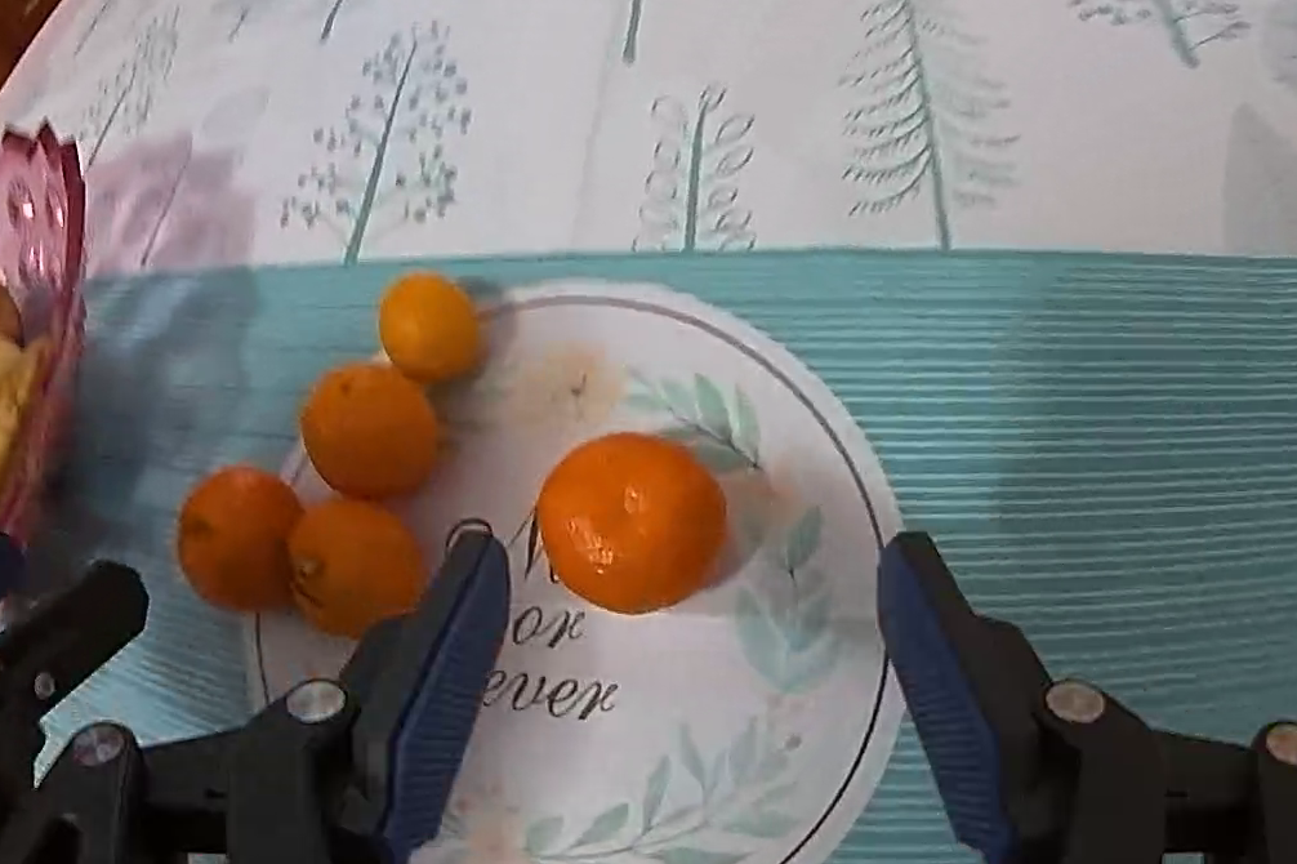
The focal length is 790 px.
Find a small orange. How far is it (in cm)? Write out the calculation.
Position in the image: (628, 510)
Edge pixels: (540, 492), (718, 551)
Span in the image = sqrt((718 - 540)**2 + (551 - 492)**2) = 188 px
True span ~ 4.5 cm
Distance from the camera = focal length * true span / span in the image = 790 * 4.5 / 188 = 18.9 cm
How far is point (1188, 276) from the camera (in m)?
0.22
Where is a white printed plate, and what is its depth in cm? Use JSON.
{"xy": [664, 771], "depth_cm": 18.2}
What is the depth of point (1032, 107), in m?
0.25
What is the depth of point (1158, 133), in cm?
24.1
